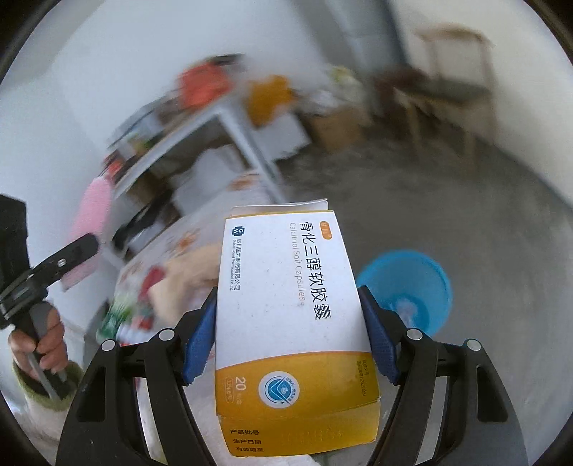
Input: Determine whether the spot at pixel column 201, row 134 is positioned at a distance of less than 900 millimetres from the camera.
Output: nope
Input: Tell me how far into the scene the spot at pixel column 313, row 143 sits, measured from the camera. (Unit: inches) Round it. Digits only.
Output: 65
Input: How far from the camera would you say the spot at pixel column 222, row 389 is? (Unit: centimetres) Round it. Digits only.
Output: 7
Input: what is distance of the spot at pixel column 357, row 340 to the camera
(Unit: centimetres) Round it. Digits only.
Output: 9
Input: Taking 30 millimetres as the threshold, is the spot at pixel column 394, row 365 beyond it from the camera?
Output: yep
